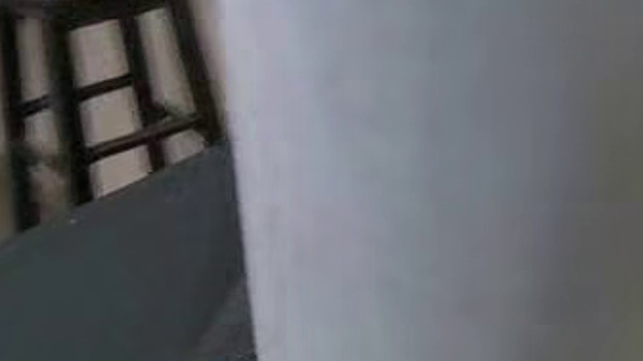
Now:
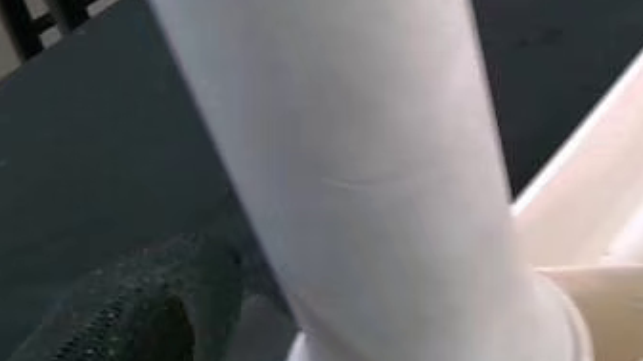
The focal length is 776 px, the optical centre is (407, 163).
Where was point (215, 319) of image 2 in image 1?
on the gripper
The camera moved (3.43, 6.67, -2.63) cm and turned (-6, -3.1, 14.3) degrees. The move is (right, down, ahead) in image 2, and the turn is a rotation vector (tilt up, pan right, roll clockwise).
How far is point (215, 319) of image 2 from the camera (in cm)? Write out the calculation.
In image 1: it moves with the camera, so can't triangulate
Depth ≈ 9.1 cm
